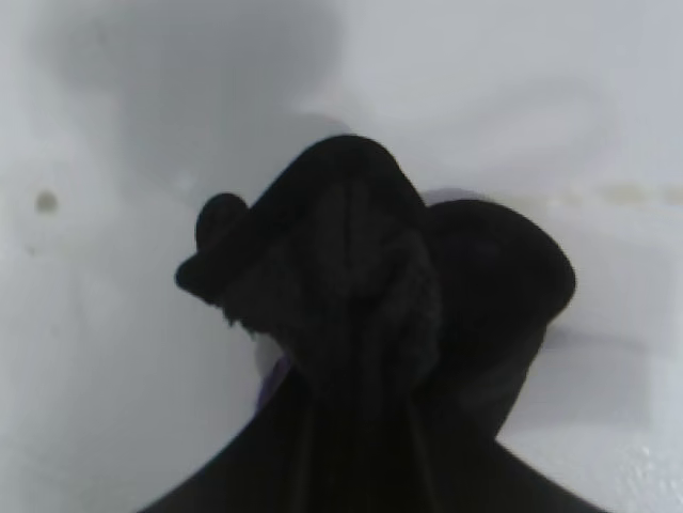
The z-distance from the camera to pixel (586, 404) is 14 cm.
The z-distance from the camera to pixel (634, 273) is 13 cm.
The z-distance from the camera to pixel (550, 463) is 14 cm.
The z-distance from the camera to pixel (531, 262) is 14 cm.
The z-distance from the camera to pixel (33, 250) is 18 cm.
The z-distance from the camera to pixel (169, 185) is 16 cm.
